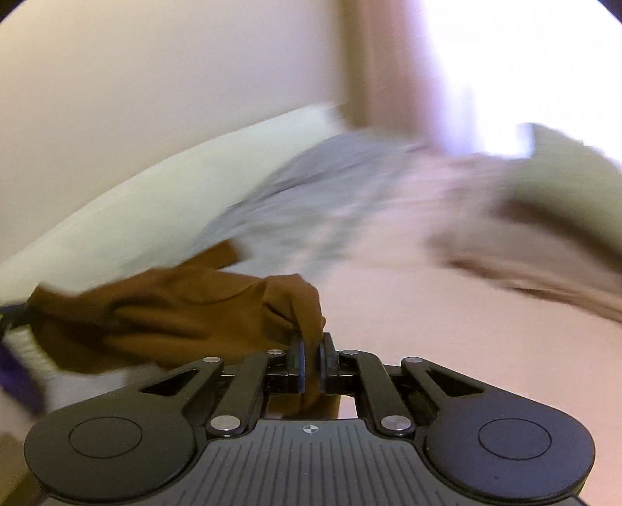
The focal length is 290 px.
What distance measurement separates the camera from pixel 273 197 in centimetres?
80.6

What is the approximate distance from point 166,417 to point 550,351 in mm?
518

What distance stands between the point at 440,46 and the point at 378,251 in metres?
1.51

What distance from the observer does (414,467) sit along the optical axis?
1.69 inches

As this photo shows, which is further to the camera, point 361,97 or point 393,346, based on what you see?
point 361,97

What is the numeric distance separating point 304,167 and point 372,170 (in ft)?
0.72

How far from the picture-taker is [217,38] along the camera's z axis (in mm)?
805

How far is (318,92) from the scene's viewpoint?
1.37m

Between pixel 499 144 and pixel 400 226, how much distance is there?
1250 mm

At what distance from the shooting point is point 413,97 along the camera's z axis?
1.49m

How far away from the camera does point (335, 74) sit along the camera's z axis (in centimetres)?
144.5

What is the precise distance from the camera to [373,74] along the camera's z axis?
5.058ft

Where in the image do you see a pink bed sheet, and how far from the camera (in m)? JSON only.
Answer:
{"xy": [428, 319], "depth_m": 0.444}

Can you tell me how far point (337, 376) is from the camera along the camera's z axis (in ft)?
0.31

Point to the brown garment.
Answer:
(175, 308)

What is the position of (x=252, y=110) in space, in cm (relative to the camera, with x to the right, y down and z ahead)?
(-25.7, -66.8, 106.4)

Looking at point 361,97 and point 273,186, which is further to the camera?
point 361,97

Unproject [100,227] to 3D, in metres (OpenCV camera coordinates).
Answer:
(-0.515, -0.103, 0.557)

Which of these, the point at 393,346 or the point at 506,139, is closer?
the point at 393,346
